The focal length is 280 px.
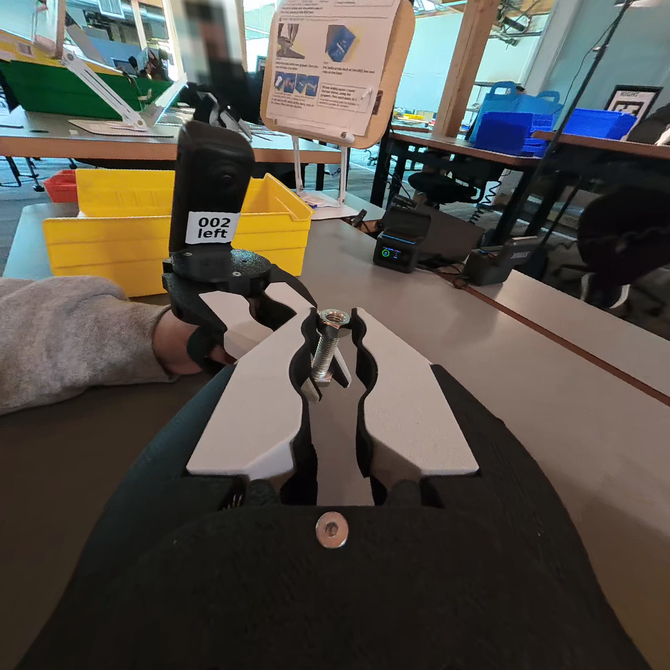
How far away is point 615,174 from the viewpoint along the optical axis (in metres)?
1.174

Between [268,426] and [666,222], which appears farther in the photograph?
[666,222]

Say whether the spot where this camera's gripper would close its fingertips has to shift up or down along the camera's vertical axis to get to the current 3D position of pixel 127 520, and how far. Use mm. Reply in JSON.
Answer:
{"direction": "down", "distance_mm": 50}

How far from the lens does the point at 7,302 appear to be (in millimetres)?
218

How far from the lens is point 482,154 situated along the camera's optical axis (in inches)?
58.97

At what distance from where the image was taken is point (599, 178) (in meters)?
1.209

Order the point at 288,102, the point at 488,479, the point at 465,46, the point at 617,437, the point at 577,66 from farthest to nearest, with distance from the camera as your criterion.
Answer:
the point at 577,66 → the point at 465,46 → the point at 288,102 → the point at 617,437 → the point at 488,479

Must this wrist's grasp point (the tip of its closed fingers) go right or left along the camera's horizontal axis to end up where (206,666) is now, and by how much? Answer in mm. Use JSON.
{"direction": "left", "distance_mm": 17}

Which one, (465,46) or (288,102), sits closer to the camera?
(288,102)

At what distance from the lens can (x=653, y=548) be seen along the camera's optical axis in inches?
7.84

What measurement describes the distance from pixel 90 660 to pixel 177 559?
0.042 feet

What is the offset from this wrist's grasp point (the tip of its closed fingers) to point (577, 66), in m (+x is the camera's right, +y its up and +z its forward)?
(2.334, 2.569, 2.553)

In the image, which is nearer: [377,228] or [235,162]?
[235,162]

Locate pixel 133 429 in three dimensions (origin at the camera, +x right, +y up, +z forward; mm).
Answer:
(-162, -76, 226)

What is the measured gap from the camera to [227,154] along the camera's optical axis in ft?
0.584

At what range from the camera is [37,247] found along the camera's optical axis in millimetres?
424

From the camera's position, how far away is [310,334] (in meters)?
0.127

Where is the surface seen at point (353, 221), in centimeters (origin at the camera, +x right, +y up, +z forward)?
(4.4, 27.3, 67.3)

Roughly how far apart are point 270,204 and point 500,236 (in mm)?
1857

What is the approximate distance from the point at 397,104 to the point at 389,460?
5282 mm

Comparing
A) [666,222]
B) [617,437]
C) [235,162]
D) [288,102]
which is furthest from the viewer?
[666,222]

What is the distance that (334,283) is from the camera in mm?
443

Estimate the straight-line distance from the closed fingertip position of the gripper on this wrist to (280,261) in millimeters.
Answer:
281

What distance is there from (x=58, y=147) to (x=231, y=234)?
1.903ft

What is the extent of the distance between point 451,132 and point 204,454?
324.9 centimetres

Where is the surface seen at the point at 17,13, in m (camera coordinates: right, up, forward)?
(-0.788, 0.797, 0.697)

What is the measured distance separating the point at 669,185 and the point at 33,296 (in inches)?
70.88
